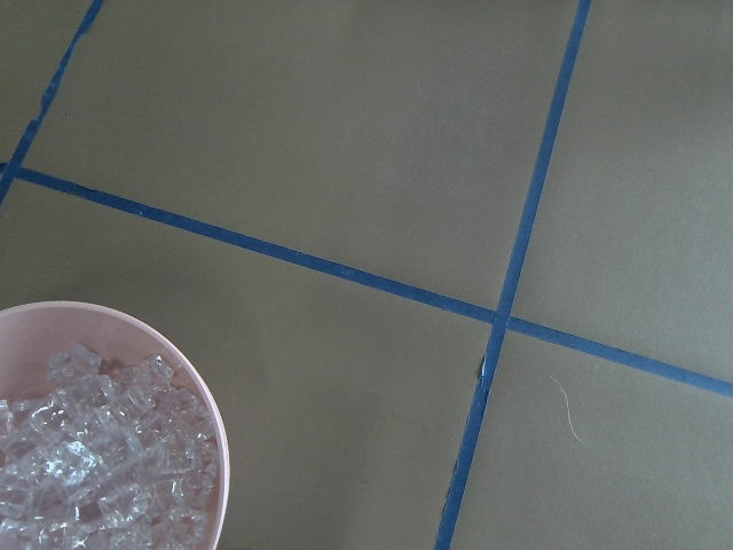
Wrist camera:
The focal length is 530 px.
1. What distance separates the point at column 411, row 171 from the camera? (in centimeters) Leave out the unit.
42.2
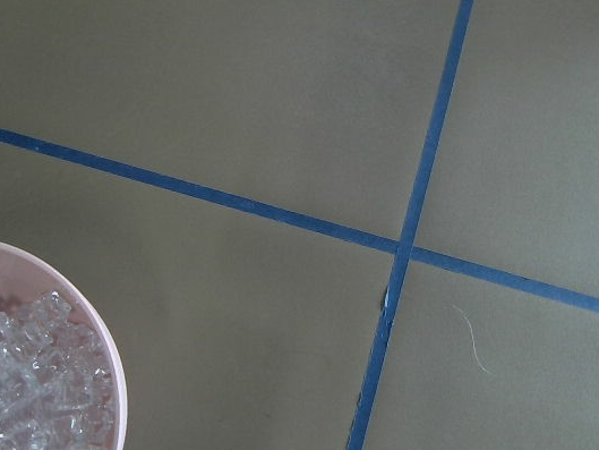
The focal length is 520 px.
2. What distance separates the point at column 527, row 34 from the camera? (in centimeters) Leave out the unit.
42.7
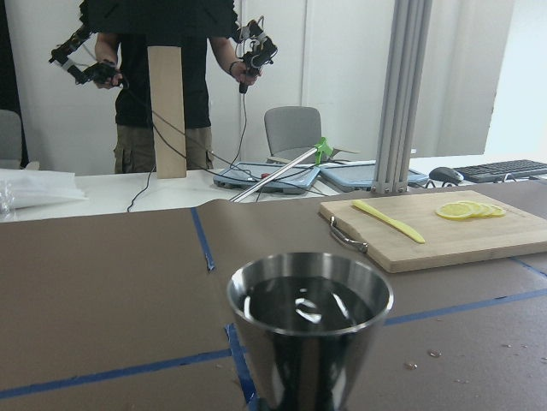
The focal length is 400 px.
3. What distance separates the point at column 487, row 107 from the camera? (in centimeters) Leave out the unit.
246.8
